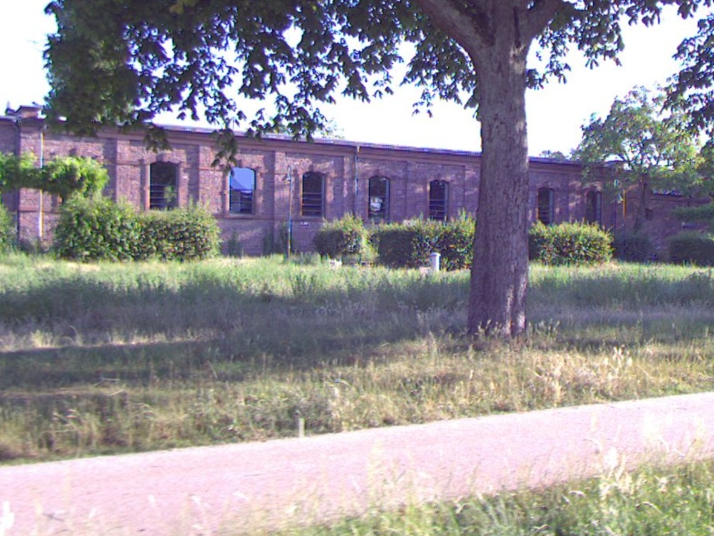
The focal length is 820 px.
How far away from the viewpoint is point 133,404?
21.7 ft

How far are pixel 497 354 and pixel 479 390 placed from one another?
1.08m

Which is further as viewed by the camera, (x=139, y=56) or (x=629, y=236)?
(x=629, y=236)

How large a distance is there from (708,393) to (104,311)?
7401mm

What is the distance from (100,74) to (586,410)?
26.7 ft

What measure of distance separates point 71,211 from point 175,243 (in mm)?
3683

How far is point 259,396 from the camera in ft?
22.6

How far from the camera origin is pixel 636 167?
5351 centimetres

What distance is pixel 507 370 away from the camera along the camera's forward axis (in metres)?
7.92

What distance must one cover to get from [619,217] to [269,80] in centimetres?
5247

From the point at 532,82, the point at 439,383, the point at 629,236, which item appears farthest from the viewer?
the point at 629,236

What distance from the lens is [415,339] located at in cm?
903

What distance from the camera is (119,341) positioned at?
379 inches

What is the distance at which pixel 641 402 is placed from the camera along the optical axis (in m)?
7.22

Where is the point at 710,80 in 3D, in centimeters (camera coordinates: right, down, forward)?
(658, -336, 1452)

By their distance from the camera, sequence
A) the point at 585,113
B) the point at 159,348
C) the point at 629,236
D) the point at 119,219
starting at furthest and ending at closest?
the point at 585,113
the point at 629,236
the point at 119,219
the point at 159,348

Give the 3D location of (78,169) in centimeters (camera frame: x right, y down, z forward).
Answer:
(-1056, -365, 3262)

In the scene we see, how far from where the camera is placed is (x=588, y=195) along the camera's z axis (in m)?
60.3

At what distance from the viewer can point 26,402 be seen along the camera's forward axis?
259 inches

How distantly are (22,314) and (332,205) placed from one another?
3846 cm

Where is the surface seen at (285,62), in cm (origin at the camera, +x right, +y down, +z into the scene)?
(-83, -234, 977)

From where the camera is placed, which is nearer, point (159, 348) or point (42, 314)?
point (159, 348)

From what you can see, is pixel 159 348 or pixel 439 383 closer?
pixel 439 383
